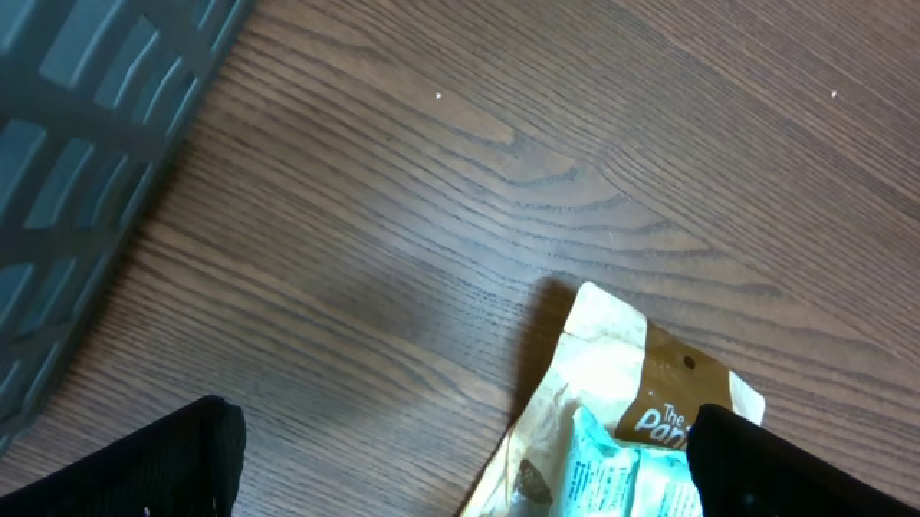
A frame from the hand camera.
1. From the camera's view, which way, right or left, would the snack pouch @ [631, 381] need to slide to meet the gripper?
left
2. Which side of centre, right or left, is the only one the part of the basket @ [72, 129] is absent from?
right
